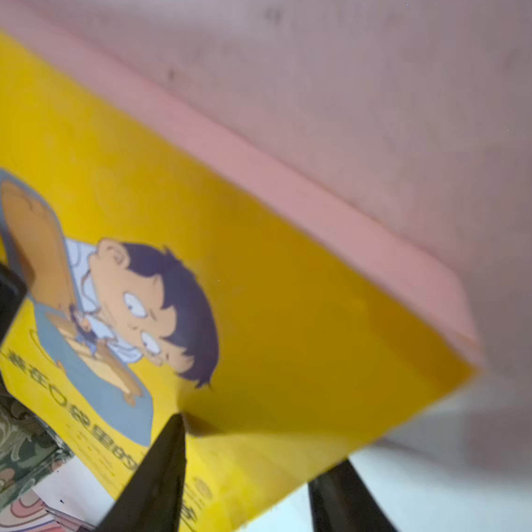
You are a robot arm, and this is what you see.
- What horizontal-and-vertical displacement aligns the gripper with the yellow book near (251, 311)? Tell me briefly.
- Slide 0 millimeters to the left and 46 millimeters up.
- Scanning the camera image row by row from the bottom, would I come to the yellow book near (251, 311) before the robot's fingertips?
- No.
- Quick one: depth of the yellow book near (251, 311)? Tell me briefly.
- 69 millimeters, roughly.
